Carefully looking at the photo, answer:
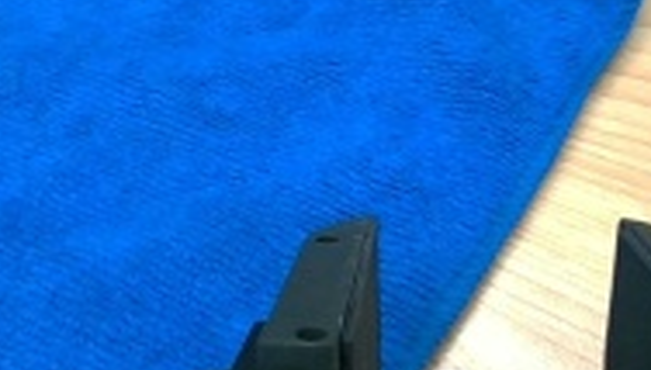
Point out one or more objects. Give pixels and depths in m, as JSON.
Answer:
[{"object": "towel", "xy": [53, 102], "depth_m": 0.192}]

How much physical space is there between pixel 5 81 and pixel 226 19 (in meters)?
0.056

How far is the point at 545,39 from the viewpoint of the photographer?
0.180m

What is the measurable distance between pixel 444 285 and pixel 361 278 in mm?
55

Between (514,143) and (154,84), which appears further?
(154,84)

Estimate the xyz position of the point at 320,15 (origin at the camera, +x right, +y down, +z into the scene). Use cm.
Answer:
(0.0, -4.3, 19.9)

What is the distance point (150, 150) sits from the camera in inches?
6.93

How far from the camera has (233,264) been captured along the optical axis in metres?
0.151

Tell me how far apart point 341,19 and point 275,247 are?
0.071 m

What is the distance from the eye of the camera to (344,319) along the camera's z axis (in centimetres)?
7.7

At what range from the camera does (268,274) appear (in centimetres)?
14.8

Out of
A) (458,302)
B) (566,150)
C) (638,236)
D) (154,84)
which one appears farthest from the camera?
(154,84)

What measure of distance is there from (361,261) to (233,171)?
0.081 meters

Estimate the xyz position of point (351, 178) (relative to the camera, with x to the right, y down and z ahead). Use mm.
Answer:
(6, -1, 161)

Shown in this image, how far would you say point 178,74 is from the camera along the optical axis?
19.2 centimetres

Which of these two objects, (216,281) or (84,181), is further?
(84,181)

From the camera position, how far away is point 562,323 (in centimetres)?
13.3

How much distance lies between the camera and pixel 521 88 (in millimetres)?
171
